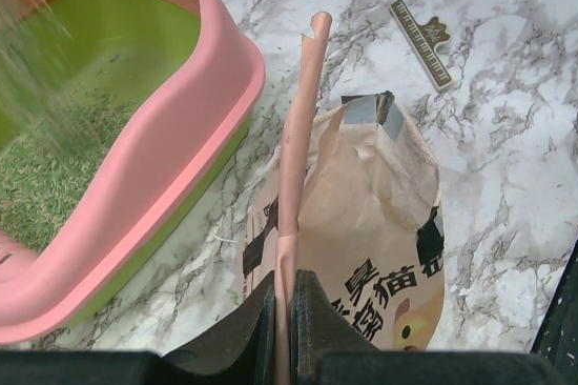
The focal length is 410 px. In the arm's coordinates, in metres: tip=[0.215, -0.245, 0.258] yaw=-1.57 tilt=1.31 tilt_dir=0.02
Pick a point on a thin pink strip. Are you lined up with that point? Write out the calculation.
Thin pink strip: at (290, 202)
Spot straight below the gripper: (289, 279)
Gap right in the image ≈ 0.002 m
Gap up in the image ≈ 0.017 m
Image right, in the arm's axes = (cos(yaw), sin(yaw)) = (cos(-1.57), sin(-1.57)) = (0.001, -1.000)
Image up, in the arm's axes = (-sin(yaw), cos(yaw)) = (1.000, 0.001)
Move = gap right × image right + gap up × image up = 0.002 × (0.001, -1.000) + 0.017 × (1.000, 0.001) = (0.017, -0.002) m
New position = tip + move = (0.215, -0.245) + (0.017, -0.002) = (0.232, -0.247) m
Distance to move = √(0.017² + (-0.002)²) = 0.017 m
Lined up (within 0.02 m)? 0.017 < 0.02, so yes
